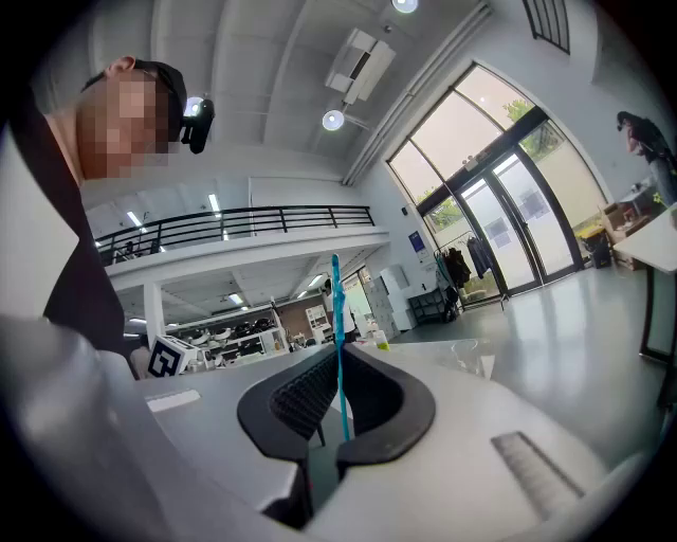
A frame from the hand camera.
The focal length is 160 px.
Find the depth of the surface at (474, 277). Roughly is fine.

The depth is 286 centimeters.

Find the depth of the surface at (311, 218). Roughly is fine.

The depth is 374 centimeters.

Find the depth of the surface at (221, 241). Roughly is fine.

The depth is 238 centimeters.

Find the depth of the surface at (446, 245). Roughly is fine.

The depth is 317 centimeters.

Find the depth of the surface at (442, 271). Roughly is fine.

The depth is 299 centimeters.

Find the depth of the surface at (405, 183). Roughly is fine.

The depth is 384 centimeters.

